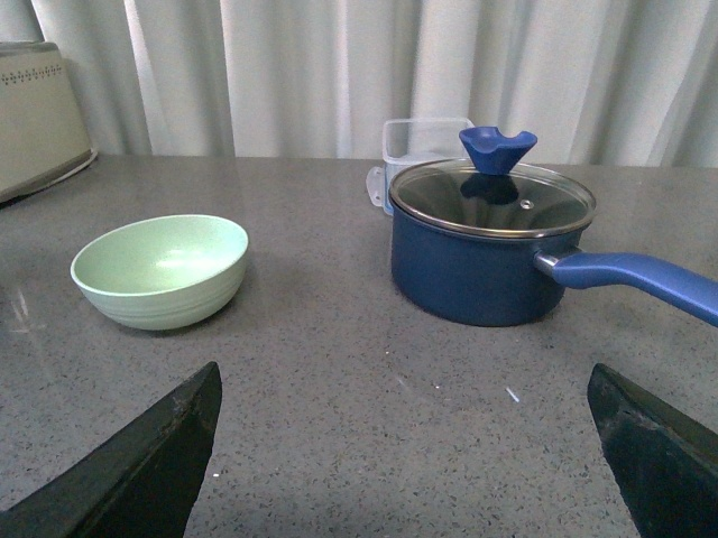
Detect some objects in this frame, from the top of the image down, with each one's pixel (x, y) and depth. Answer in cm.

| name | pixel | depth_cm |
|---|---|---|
| white curtain | [619, 82] | 71.5 |
| clear plastic container | [406, 142] | 74.8 |
| blue pot with lid | [488, 238] | 31.7 |
| light green bowl | [174, 271] | 42.3 |

